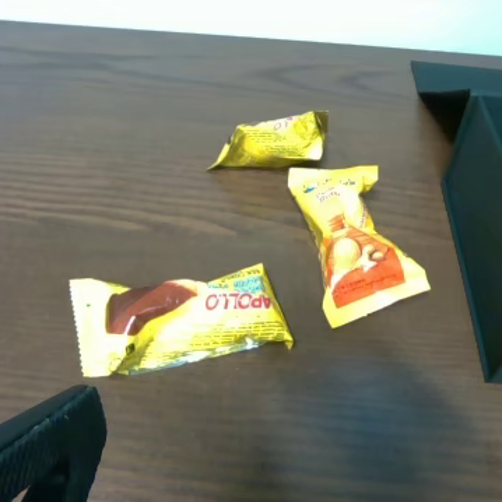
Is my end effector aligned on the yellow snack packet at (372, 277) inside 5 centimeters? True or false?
False
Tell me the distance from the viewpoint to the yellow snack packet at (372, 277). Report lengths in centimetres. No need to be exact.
About 27 centimeters
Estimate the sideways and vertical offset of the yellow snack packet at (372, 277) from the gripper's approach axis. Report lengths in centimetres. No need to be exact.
Right by 4 centimeters, then down by 6 centimeters
